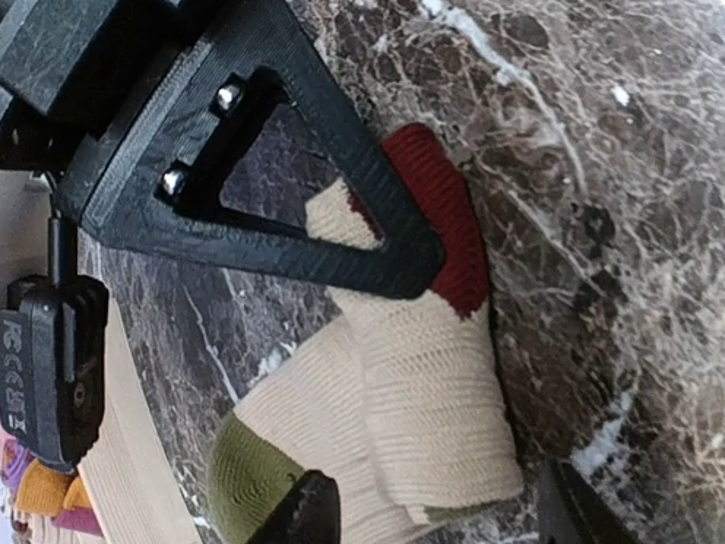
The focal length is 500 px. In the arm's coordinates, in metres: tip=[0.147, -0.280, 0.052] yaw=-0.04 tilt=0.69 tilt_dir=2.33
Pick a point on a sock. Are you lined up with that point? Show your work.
Sock: pixel (437, 427)
Going straight down, the gripper lands at: (484, 455)
Error right in the image ≈ -0.010 m
Error up in the image ≈ 0.007 m
Image right, in the arm's axes = (cos(yaw), sin(yaw)) = (cos(-0.04), sin(-0.04)) = (0.999, -0.040)
Image up, in the arm's axes = (-sin(yaw), cos(yaw)) = (0.040, 0.999)
Move = error right × image right + error up × image up = -0.010 × (0.999, -0.040) + 0.007 × (0.040, 0.999) = (-0.010, 0.007) m
Goal = tip + move = (0.147, -0.280) + (-0.010, 0.007) = (0.137, -0.273) m
Distance to move = √((-0.010)² + 0.007²) = 0.012 m
Lined up (within 0.02 m)? 0.012 < 0.02, so yes
